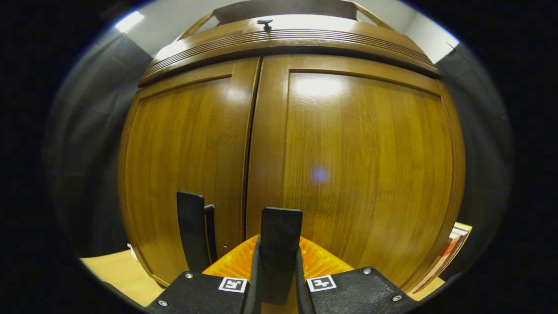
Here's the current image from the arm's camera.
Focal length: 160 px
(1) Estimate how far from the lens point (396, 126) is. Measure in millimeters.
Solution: Around 133 mm.
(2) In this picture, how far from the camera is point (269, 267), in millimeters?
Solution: Depth: 102 mm.
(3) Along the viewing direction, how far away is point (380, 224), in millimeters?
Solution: Its depth is about 125 mm.
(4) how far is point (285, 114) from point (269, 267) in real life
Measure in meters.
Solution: Best guess: 0.162 m.
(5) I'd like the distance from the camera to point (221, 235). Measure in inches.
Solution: The camera is 5.8 in from point (221, 235).
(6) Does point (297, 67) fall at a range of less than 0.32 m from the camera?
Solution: Yes.
